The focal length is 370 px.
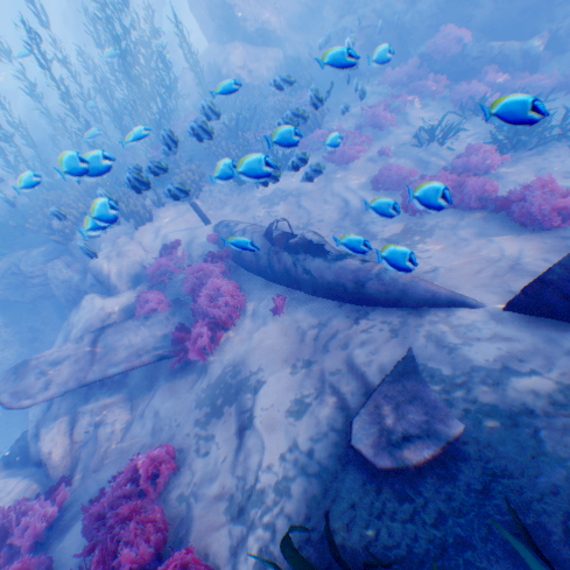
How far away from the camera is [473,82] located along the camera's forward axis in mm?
12919

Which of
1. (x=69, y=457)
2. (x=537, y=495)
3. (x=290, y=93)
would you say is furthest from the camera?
(x=290, y=93)

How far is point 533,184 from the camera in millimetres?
7705

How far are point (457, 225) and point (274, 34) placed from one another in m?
16.5

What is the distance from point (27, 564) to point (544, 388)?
23.3 feet

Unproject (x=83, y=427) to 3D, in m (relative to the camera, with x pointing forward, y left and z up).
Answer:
(7.83, 4.29, -2.99)

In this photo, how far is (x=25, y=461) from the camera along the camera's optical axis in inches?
369

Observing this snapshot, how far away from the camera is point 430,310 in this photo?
564 cm

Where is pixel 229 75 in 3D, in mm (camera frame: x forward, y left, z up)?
(18004, 2828, 10496)

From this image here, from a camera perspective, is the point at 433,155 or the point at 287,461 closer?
the point at 287,461

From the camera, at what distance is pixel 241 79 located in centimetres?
1823

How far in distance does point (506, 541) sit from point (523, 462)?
0.67 m

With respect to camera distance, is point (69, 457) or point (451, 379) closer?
point (451, 379)

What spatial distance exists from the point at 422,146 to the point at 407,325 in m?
8.93

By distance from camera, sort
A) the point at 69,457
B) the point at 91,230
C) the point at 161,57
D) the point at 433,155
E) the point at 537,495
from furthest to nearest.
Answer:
1. the point at 161,57
2. the point at 433,155
3. the point at 69,457
4. the point at 91,230
5. the point at 537,495

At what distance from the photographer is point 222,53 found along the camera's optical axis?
18.4m

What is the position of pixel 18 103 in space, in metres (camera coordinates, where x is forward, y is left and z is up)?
(34.70, 26.46, 18.02)

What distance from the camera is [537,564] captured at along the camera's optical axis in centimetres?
272

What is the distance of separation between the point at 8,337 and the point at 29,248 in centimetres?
362

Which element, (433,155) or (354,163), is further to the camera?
(354,163)

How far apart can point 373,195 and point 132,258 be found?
752 centimetres

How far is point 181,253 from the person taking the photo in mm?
10931

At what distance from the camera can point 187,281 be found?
373 inches
